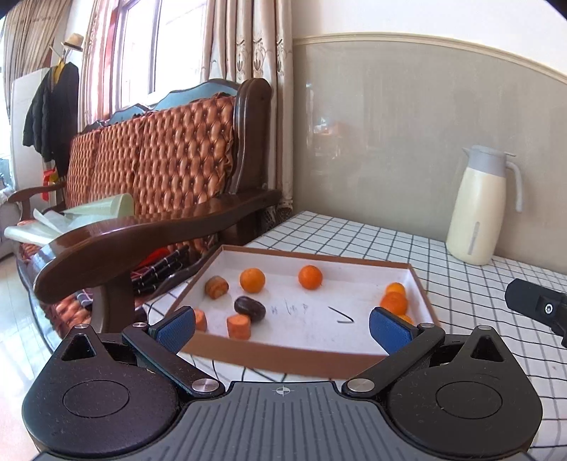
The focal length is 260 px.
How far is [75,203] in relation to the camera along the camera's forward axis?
124.7 cm

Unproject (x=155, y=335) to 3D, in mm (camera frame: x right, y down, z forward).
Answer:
(-51, 36, 92)

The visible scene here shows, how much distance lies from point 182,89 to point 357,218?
75.5 centimetres

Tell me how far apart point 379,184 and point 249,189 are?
14.37 inches

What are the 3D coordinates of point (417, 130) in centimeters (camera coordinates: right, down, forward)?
(35.6, -30.3, 58.9)

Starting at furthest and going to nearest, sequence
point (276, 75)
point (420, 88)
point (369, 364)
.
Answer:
1. point (276, 75)
2. point (420, 88)
3. point (369, 364)

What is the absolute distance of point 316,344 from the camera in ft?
1.033

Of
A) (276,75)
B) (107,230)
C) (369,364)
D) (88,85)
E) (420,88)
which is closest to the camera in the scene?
(369,364)

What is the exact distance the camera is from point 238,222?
2.239 feet

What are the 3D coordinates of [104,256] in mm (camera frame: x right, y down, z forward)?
(-270, 17, 334)

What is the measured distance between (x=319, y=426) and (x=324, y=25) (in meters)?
0.912

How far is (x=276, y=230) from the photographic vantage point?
0.655m

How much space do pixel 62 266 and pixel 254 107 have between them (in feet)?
1.989

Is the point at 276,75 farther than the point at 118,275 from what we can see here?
Yes

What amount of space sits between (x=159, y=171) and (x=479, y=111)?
98.8 cm

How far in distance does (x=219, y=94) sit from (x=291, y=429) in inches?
32.89

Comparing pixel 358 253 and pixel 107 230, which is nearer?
pixel 107 230

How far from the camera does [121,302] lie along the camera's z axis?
406 mm

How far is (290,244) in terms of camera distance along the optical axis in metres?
0.586

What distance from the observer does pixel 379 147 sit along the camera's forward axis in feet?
2.163

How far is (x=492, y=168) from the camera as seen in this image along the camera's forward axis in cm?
42.2

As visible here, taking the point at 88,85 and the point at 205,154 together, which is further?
the point at 88,85

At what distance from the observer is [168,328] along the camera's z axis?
10.2 cm
